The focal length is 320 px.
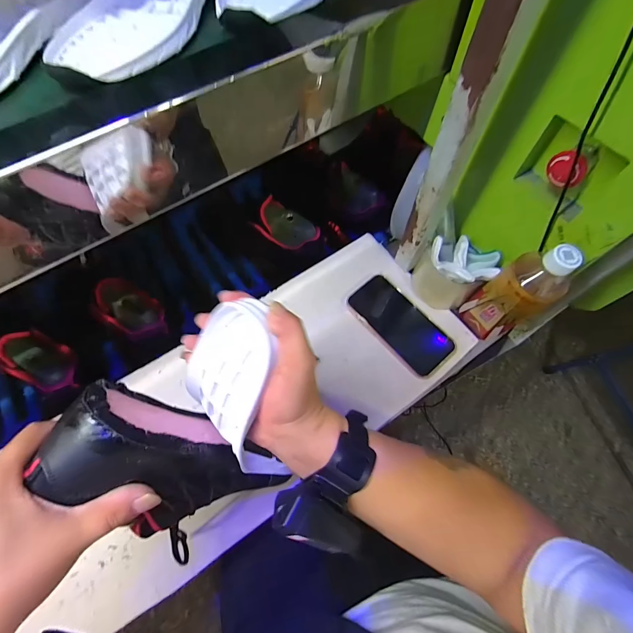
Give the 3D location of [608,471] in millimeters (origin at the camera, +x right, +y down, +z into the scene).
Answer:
(1177, 624, 1305)

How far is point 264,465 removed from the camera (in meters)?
0.297

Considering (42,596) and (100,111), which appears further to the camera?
(100,111)

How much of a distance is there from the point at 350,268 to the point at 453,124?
0.261 metres

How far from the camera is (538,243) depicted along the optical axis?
39.7 centimetres

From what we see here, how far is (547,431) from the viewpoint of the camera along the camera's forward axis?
4.361 feet

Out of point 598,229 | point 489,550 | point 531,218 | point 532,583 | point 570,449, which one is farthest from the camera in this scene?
point 570,449

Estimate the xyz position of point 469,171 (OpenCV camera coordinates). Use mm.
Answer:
(204, -194, 431)

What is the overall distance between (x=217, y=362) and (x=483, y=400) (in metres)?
1.300

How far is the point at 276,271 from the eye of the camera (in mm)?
647

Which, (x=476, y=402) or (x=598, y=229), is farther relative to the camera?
(x=476, y=402)

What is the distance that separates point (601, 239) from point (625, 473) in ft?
5.084

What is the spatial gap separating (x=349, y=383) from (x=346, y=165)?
0.374 m

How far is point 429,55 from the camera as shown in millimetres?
390

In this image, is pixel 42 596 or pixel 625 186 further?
pixel 625 186

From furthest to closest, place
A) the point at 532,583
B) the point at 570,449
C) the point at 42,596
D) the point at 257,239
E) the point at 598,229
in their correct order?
the point at 570,449 > the point at 257,239 > the point at 598,229 > the point at 532,583 > the point at 42,596

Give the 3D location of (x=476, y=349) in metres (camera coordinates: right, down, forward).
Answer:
(0.246, 0.051, 0.497)

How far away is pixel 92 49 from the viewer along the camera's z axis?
0.950ft

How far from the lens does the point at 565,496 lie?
48.22 inches

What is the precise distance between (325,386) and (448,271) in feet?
0.793

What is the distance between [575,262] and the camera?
0.339 meters

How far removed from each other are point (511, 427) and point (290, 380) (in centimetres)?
136.1

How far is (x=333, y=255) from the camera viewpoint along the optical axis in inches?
21.50
